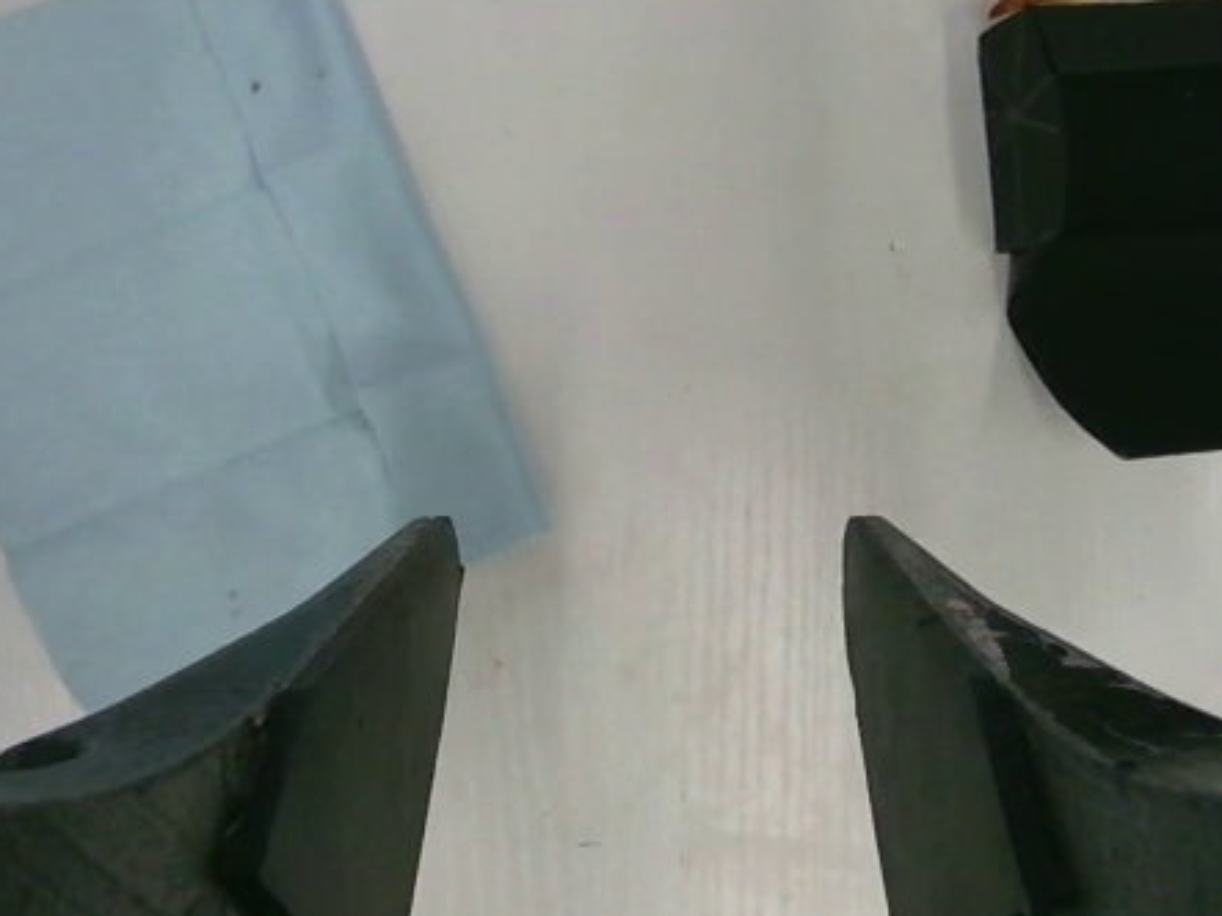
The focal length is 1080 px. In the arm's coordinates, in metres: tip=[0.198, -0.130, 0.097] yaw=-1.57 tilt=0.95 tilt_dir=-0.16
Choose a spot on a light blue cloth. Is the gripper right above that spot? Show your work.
Light blue cloth: pixel (128, 200)
Where the gripper would land: (566, 514)
Gap right in the picture ≈ -0.089 m
Gap up in the picture ≈ 0.064 m
Picture right, in the arm's axes = (cos(yaw), sin(yaw)) = (cos(-1.57), sin(-1.57)) = (0.001, -1.000)
Picture up, in the arm's axes = (-sin(yaw), cos(yaw)) = (1.000, 0.001)
Move = gap right · picture right + gap up · picture up = -0.089 · (0.001, -1.000) + 0.064 · (1.000, 0.001) = (0.064, 0.089) m
Target = tip + move = (0.198, -0.130) + (0.064, 0.089) = (0.262, -0.041) m
Distance to move = √(0.064² + 0.089²) = 0.110 m
Lined up (within 0.02 m)? 0.110 ≥ 0.02, so no
